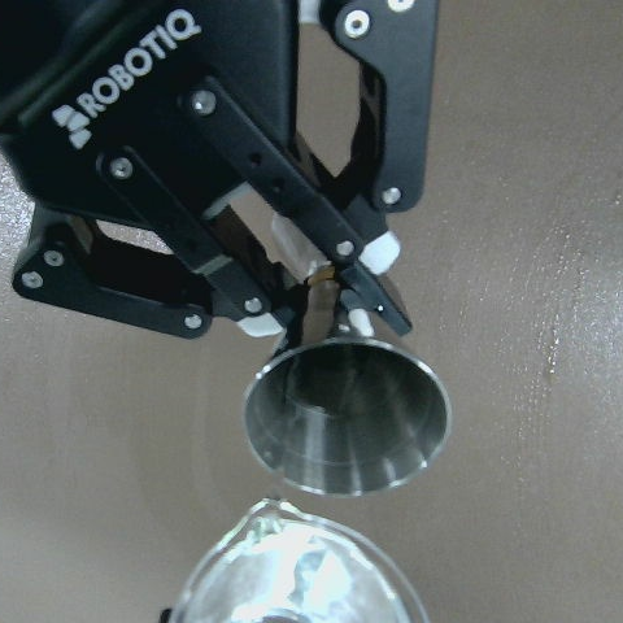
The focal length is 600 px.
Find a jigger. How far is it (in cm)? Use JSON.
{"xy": [347, 422], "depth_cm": 16.1}
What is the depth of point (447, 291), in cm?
33.0
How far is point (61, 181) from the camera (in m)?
0.15
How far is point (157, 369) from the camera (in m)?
0.40
